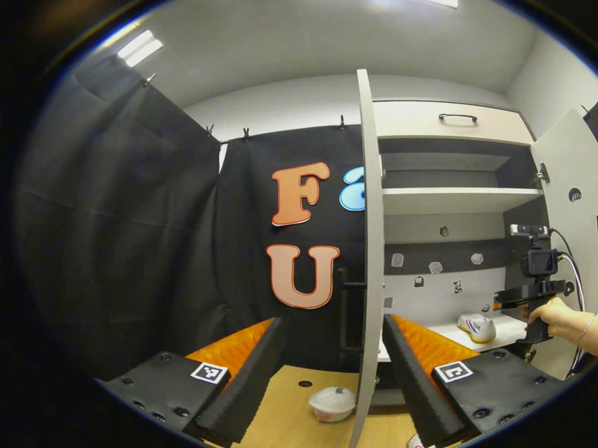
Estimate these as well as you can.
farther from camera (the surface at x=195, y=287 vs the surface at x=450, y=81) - The surface at x=450, y=81.
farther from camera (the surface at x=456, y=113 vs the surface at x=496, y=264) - The surface at x=496, y=264.
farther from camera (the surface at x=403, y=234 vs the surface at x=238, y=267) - The surface at x=238, y=267.
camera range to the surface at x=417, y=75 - 46.4 inches.
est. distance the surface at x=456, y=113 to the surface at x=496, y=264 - 20.3 inches.
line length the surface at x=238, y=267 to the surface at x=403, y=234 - 32.1 inches.
